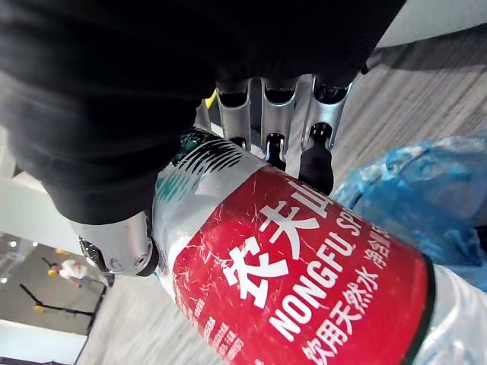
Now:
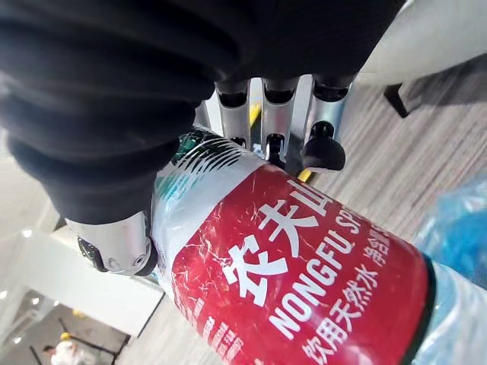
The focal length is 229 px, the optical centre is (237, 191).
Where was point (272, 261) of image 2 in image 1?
moved
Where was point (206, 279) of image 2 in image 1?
moved
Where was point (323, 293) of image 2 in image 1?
moved
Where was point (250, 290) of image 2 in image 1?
moved
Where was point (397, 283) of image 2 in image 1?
on the gripper
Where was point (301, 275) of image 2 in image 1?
moved
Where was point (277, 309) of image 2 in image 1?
moved
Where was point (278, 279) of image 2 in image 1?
moved
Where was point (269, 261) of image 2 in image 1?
moved
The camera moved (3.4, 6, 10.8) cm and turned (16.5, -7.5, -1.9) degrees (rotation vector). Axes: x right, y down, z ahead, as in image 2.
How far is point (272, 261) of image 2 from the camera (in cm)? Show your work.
Match in image 1: it moved, so can't triangulate
Depth ≈ 6.7 cm
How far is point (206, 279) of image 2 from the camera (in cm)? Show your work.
Match in image 1: it moved, so can't triangulate
Depth ≈ 7.2 cm
